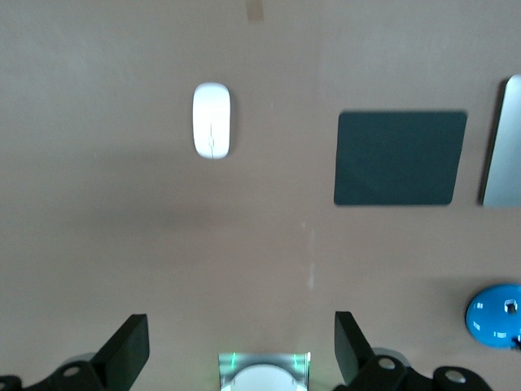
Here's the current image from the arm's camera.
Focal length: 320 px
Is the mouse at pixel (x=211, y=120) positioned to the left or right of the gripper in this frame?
Pretty sure it's left.
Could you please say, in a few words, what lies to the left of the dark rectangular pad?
A white computer mouse
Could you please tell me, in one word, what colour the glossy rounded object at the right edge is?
Blue
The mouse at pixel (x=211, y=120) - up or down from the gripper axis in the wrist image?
Up.
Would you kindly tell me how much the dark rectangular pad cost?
I'm sorry, but the photo can't show how much the pad cost.
